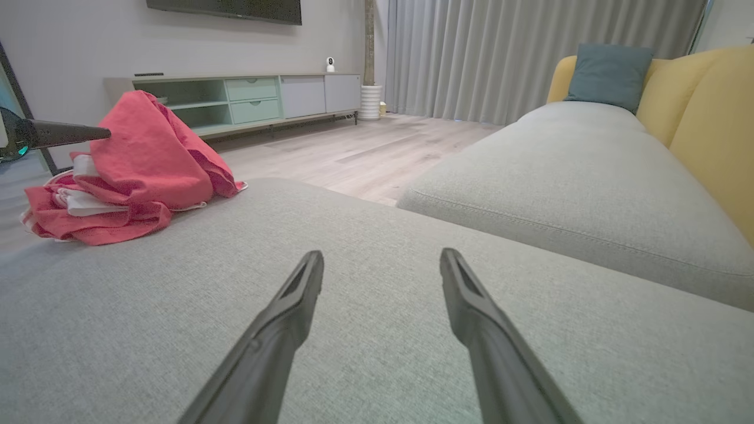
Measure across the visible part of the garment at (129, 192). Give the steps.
True size ≈ 17.3 cm
Endpoints: (81, 240), (192, 132)
Apparent size = √((192 - 81)² + (240 - 132)²) = 155 px
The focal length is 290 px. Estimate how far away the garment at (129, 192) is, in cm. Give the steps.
Distance = focal length · true size / apparent size = 290 · 17.3 / 155 = 32.4 cm
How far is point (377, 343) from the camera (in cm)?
17.9
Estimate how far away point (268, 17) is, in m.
2.25
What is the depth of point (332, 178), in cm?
161.2
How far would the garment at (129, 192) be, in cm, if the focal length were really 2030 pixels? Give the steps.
Distance = focal length · true size / apparent size = 2030 · 17.3 / 155 = 226.6 cm
